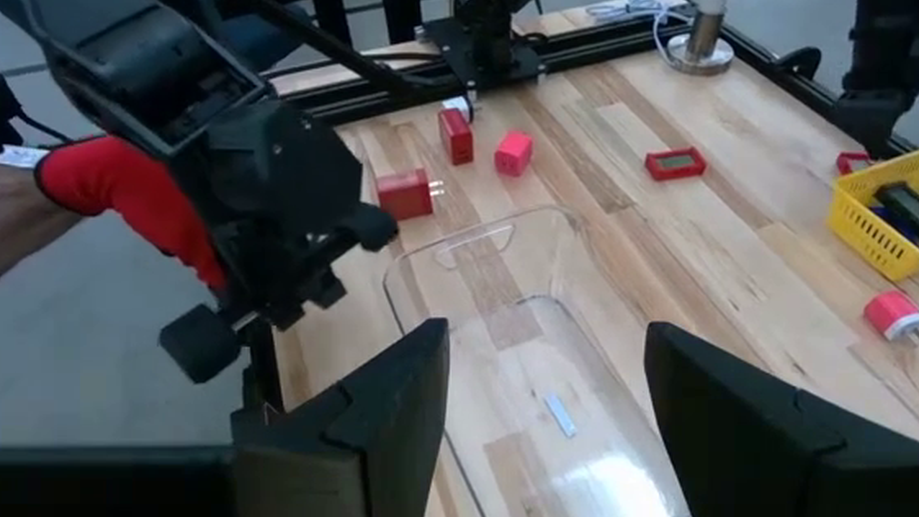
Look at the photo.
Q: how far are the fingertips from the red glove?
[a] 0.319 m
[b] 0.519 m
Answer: a
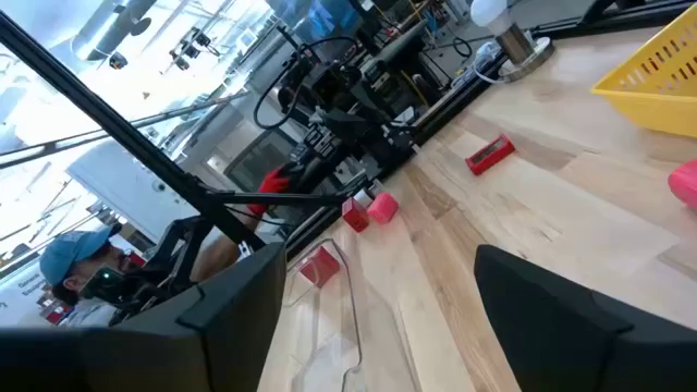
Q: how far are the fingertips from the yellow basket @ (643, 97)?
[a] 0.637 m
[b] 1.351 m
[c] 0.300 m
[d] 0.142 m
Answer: c
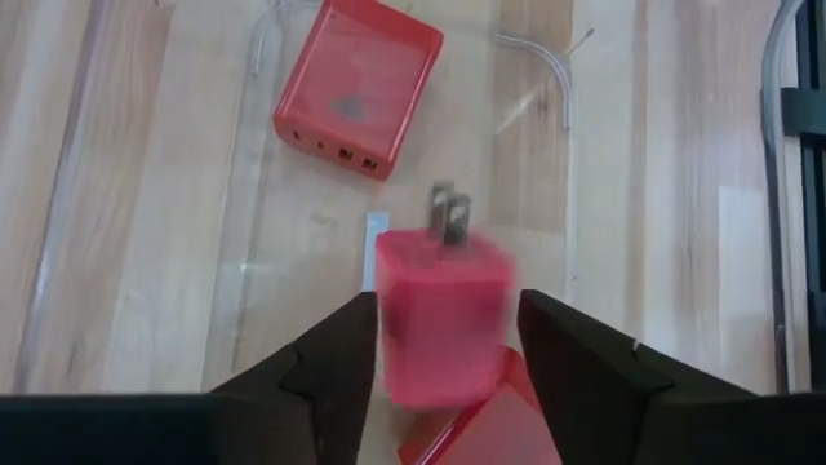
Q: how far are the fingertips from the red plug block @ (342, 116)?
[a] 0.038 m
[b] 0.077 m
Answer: b
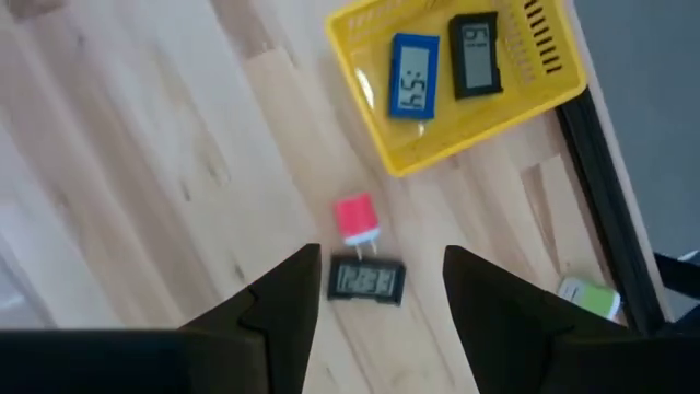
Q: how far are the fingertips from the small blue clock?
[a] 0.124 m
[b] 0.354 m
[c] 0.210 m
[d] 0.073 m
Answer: c
